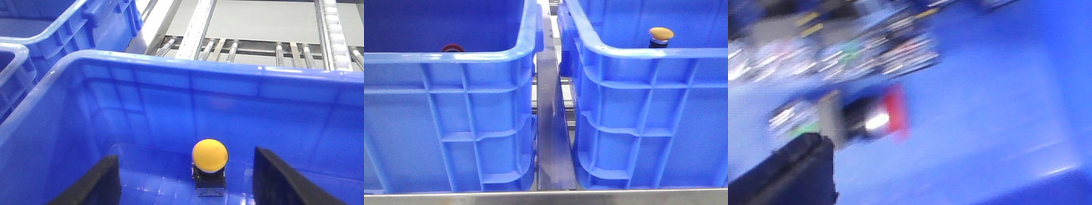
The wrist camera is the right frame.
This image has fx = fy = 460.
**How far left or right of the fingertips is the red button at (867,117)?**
5.9 cm left

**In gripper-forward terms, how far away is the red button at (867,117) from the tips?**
16.1 cm

